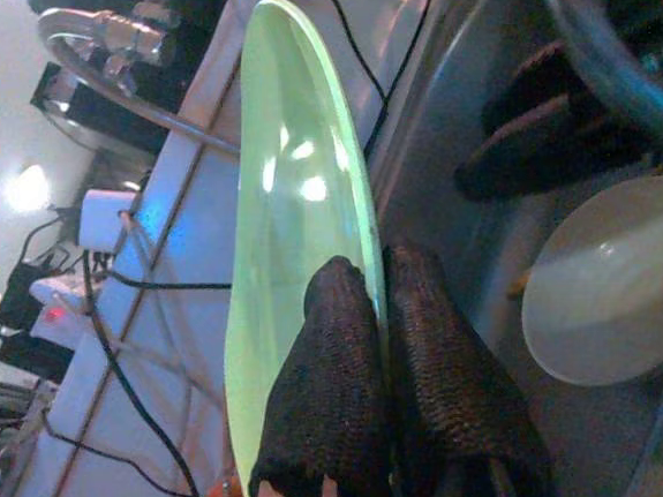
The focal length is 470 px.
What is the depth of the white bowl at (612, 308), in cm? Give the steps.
Real span ≈ 15.6 cm
Endpoints: (612, 187), (612, 382)
Span in the image = 382 - 187 = 195 px
Depth = focal length × real span / span in the image = 470 × 15.6 / 195 = 37.6 cm
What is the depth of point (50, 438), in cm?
49.6
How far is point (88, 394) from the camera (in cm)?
50.5
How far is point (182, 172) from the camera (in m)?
0.535
